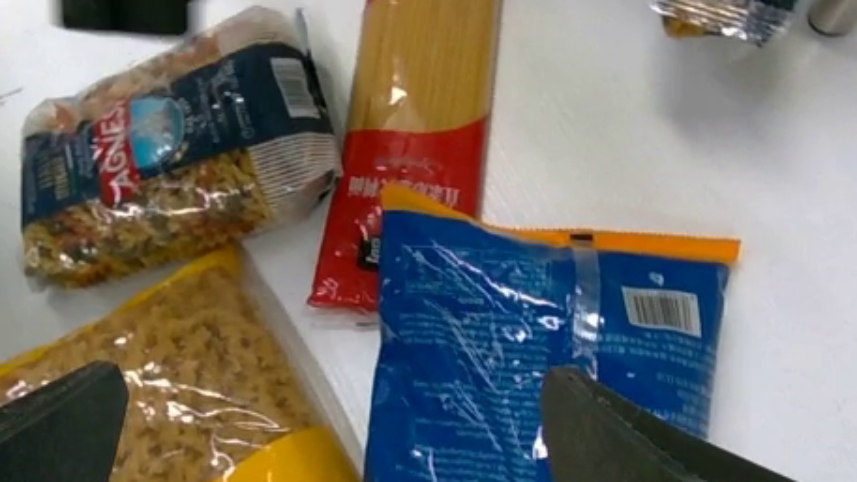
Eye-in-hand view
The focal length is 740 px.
Operator: Is the spaghetti seen at [411, 87] less than 0.4 m away from the gripper tips or not? Answer in JSON.
Robot: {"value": true}
